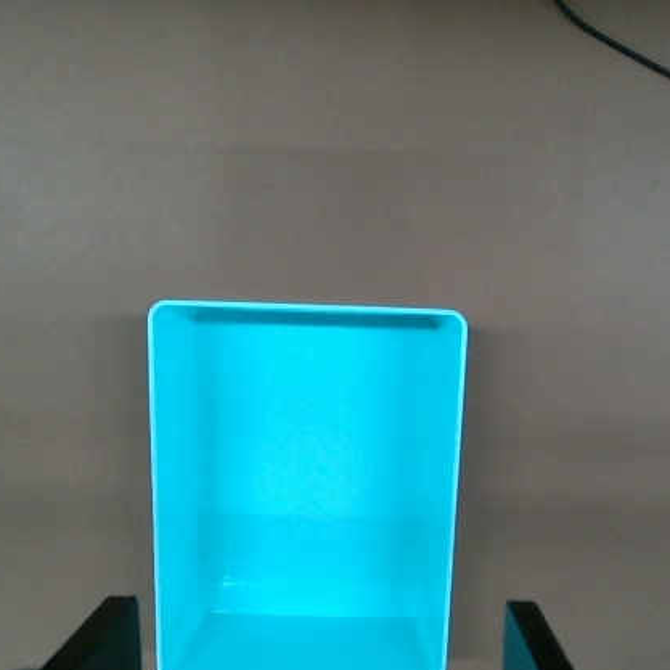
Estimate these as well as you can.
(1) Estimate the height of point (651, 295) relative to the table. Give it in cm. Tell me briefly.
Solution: Relative to the table, the height of point (651, 295) is 0 centimetres.
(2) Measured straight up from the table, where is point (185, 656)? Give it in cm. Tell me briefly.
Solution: Relative to the table, the height of point (185, 656) is 8 centimetres.
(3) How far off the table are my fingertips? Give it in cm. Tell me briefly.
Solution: To bring its tips level with the table, the hand must descend 41 centimetres.
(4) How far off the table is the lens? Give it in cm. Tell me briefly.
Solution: The camera is 56 centimetres above the table.
